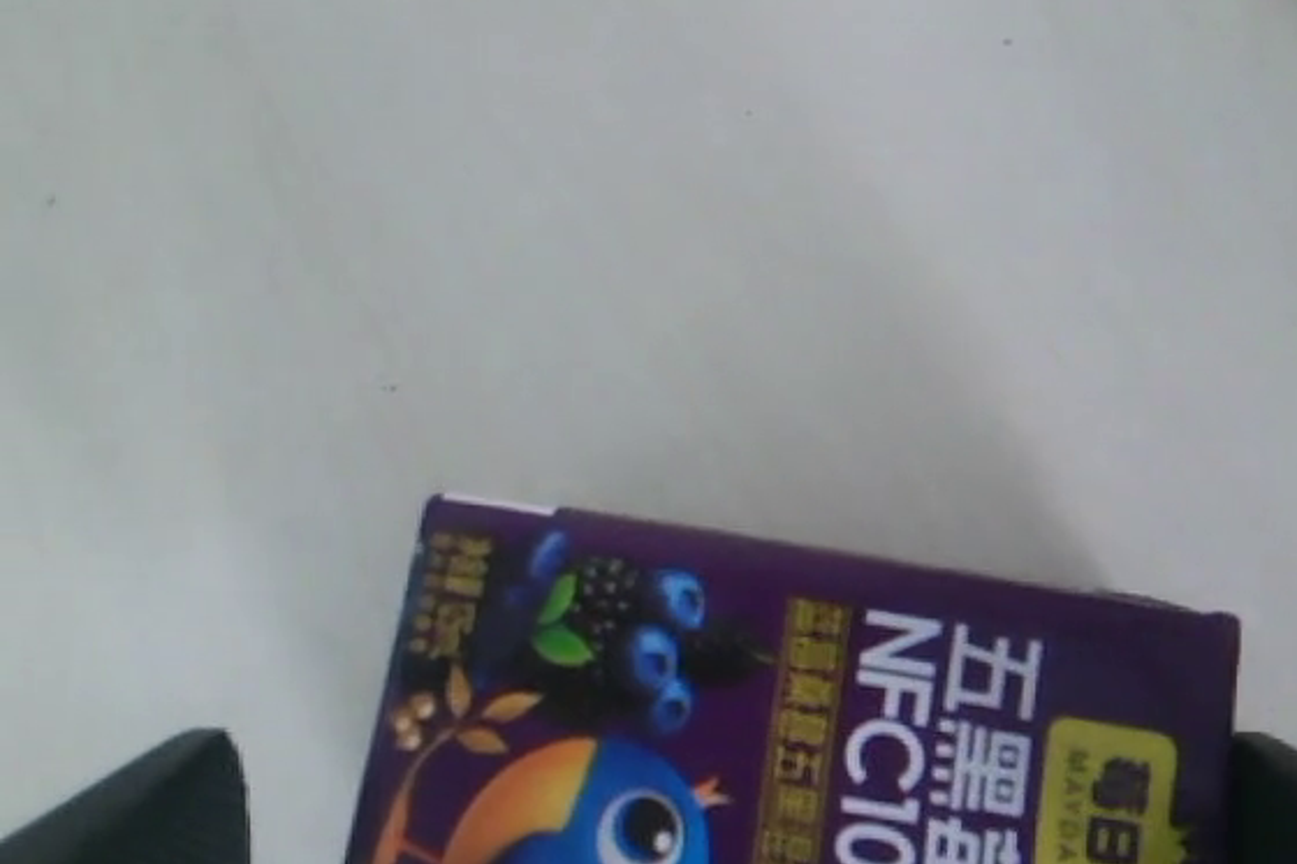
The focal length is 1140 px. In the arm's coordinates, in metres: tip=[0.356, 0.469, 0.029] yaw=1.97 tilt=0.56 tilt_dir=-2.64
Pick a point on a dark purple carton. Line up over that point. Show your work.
Dark purple carton: pixel (788, 809)
Going straight down, the gripper lands at: (732, 808)
Offset right in the image ≈ 0.006 m
Offset up in the image ≈ 0.001 m
Image right, in the arm's axes = (cos(yaw), sin(yaw)) = (cos(1.97), sin(1.97)) = (-0.389, 0.921)
Image up, in the arm's axes = (-sin(yaw), cos(yaw)) = (-0.921, -0.389)
Move = offset right × image right + offset up × image up = 0.006 × (-0.389, 0.921) + 0.001 × (-0.921, -0.389) = (-0.003, 0.005) m
Goal = tip + move = (0.356, 0.469) + (-0.003, 0.005) = (0.353, 0.474) m
Distance to move = √((-0.003)² + 0.005²) = 0.006 m
Already lined up (within 0.02 m)? 0.006 < 0.02, so yes
